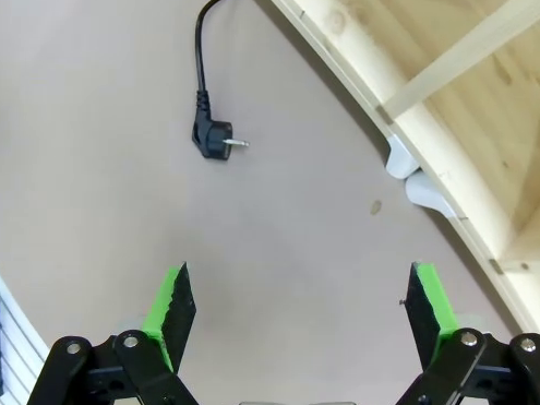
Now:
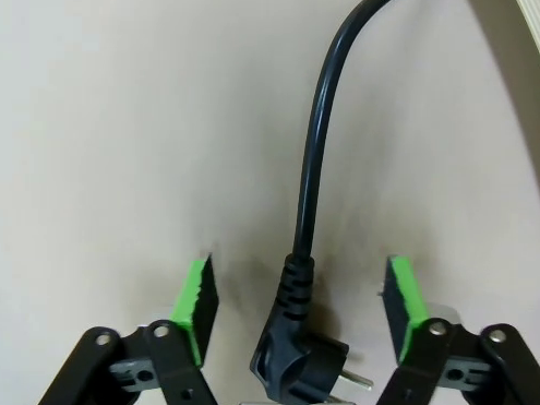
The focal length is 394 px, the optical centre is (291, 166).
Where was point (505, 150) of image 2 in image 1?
[280, 46]
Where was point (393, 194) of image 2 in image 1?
[235, 71]
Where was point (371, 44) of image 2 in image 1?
[214, 22]
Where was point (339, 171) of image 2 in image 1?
[211, 67]
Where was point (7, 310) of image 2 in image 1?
[64, 174]
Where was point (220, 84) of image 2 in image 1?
[161, 47]
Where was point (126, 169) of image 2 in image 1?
[127, 85]
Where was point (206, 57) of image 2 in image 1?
[153, 39]
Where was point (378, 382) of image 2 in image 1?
[256, 156]
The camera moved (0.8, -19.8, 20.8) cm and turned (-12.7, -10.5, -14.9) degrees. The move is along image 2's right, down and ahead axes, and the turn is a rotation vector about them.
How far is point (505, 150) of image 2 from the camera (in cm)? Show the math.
Match in image 1: (280, 46)
Lens distortion: too large to triangulate
Estimated depth: about 16.1 cm
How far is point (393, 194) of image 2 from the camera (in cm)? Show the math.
Match in image 1: (235, 71)
Lens distortion: small
Corrected for the turn = (235, 71) rotated by (12.7, 10.5, 14.9) degrees = (346, -30)
Disparity in y = -30 - 194 = -224 px
Pixels from centre = -30 - 166 = -196 px
Depth = (focal length * move down - pixels from centre * move ahead) / disparity = (394 * (-19.8) - (-196) * 20.8) / (-224) = (-7801.2 - (-4076.8)) / (-224) = -3724.4 / (-224) = 16.6 cm
